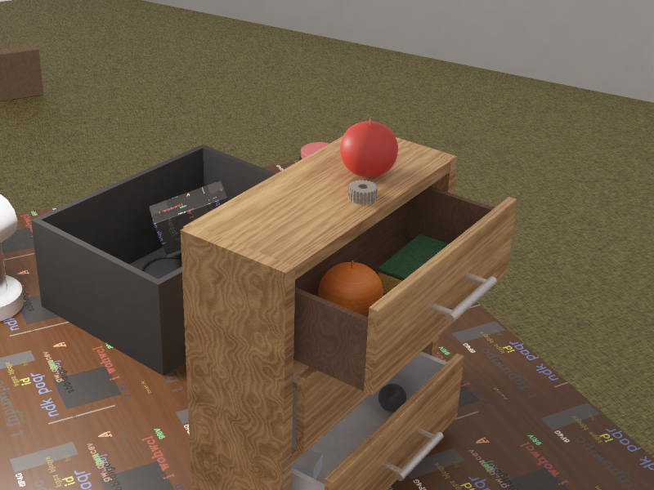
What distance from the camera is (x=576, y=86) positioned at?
5104 millimetres

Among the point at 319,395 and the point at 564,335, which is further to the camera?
the point at 564,335

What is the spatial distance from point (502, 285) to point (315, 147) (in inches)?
63.88

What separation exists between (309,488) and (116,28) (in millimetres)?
4658

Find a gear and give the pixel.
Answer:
[363, 192]

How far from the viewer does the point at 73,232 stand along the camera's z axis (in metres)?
1.823

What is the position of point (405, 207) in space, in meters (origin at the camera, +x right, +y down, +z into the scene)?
(0.108, -0.051, 1.467)

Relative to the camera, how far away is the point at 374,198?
4.281ft

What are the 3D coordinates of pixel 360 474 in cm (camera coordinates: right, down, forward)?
(4.3, 29.1, 135.5)

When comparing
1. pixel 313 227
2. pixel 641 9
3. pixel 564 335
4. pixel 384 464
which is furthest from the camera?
pixel 641 9

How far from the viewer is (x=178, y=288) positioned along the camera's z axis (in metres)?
1.635

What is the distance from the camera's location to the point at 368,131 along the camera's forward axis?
1.328m

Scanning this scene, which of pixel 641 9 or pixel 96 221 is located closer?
pixel 96 221

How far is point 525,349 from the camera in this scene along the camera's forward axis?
1.773 metres

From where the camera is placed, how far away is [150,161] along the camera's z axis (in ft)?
13.994

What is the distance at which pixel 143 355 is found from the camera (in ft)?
5.555

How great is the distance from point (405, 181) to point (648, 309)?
2300 mm

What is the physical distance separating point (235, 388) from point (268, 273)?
18.9 cm
